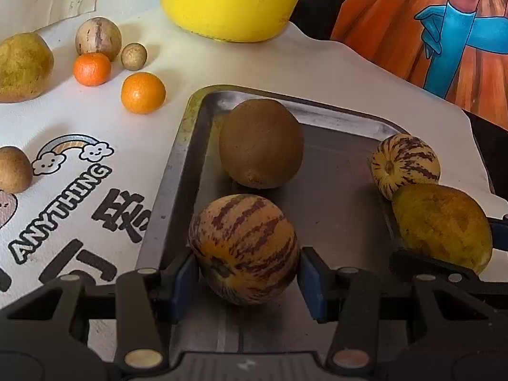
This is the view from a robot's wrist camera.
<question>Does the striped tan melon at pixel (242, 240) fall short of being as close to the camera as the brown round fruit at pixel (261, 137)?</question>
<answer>no</answer>
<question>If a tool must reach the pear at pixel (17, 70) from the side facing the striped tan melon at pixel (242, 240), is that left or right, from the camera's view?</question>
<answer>right</answer>
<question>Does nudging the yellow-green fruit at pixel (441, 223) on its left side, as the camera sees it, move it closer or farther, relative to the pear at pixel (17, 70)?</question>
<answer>farther</answer>
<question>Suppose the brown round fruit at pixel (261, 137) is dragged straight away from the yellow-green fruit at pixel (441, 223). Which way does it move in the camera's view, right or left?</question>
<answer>left</answer>
